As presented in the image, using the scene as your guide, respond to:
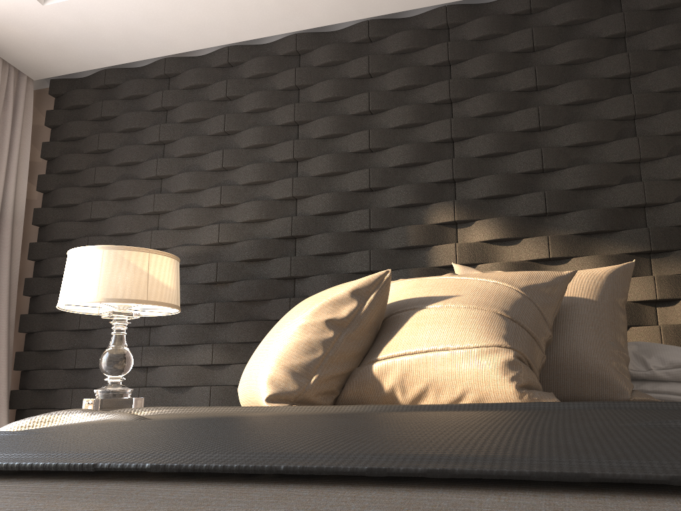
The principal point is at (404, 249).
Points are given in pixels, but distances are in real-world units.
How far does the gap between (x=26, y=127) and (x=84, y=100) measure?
0.40m

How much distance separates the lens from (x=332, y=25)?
10.2ft

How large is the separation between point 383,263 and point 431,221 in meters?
0.29

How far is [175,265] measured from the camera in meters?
2.46

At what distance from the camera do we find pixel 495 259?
2.57 m

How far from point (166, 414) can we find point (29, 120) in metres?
2.96

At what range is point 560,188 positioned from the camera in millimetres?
2549

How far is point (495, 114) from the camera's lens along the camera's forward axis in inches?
106

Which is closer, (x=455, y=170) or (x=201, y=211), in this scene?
(x=455, y=170)

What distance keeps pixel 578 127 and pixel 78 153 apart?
2736mm

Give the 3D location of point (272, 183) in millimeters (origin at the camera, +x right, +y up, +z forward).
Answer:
(-662, 333, 2941)

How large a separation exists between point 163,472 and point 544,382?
1214mm

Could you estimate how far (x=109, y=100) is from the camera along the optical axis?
332 cm

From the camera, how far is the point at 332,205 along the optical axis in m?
2.79

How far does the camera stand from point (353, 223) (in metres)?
2.76

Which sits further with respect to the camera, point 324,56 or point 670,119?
point 324,56

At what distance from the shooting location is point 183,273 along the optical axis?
298 centimetres

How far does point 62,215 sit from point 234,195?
1.10 meters

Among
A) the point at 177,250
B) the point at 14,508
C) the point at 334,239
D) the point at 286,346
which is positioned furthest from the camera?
the point at 177,250

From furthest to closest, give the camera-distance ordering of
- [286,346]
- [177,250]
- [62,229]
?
[62,229]
[177,250]
[286,346]

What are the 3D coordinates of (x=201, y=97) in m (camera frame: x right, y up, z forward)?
(-1.11, 0.83, 3.19)

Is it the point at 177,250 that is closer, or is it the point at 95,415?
the point at 95,415

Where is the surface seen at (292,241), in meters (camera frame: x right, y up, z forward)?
(-0.55, 0.04, 2.86)
